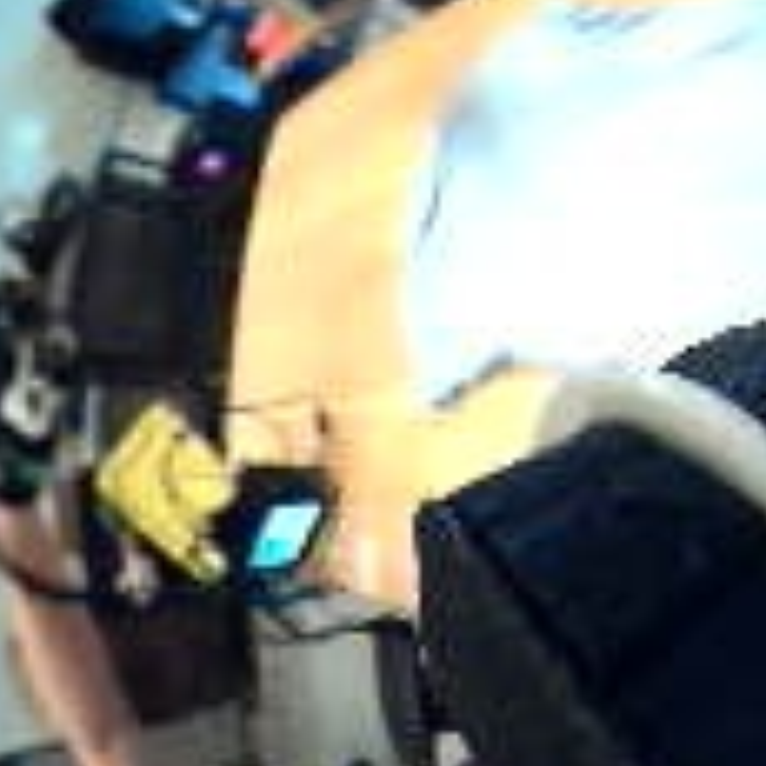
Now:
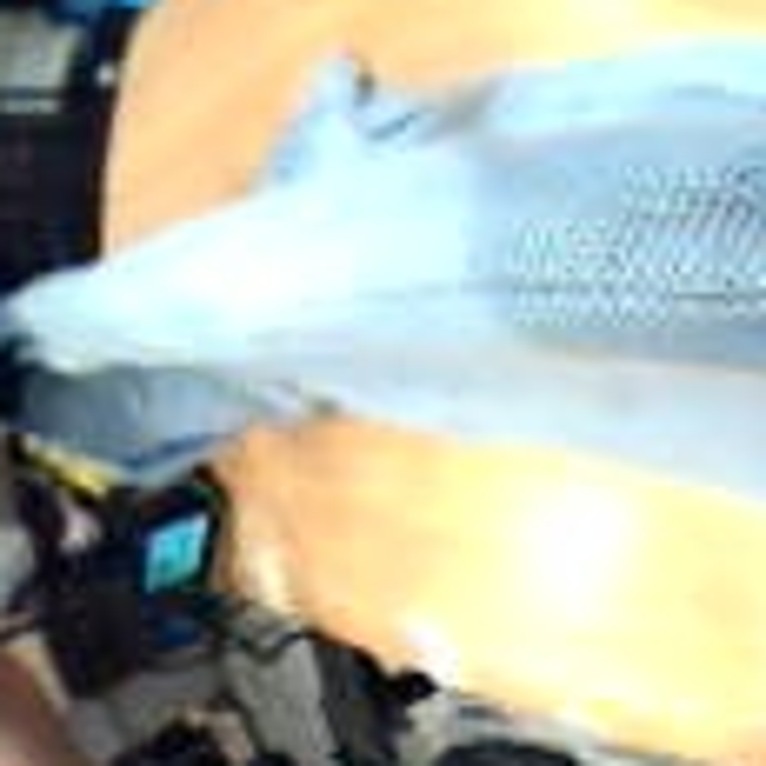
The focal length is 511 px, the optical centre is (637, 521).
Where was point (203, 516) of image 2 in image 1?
[315, 504]
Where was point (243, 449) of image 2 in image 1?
[363, 451]
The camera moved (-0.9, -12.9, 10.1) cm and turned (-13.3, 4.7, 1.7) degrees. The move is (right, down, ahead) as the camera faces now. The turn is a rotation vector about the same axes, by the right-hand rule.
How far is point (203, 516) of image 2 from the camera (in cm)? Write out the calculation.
Match in image 1: (315, 504)
Lens distortion: too large to triangulate
Depth by eye ≈ 41.4 cm
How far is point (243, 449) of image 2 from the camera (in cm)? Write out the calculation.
Match in image 1: (363, 451)
Lens distortion: too large to triangulate
Depth by eye ≈ 39.5 cm
